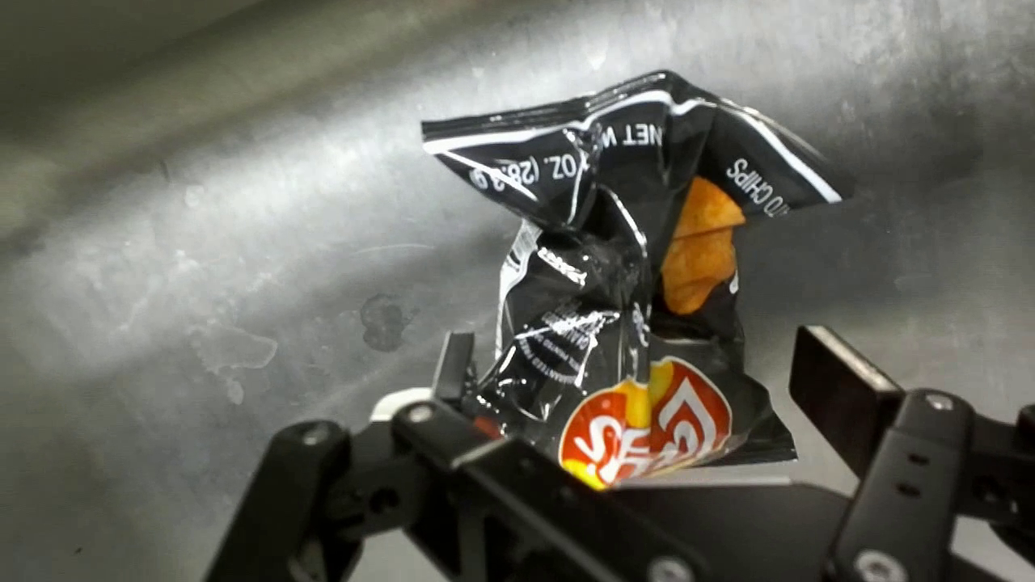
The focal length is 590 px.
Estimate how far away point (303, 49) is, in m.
0.200
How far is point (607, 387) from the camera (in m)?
0.169
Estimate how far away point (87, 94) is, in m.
0.203
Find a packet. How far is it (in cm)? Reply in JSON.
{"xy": [631, 168], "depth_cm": 14.6}
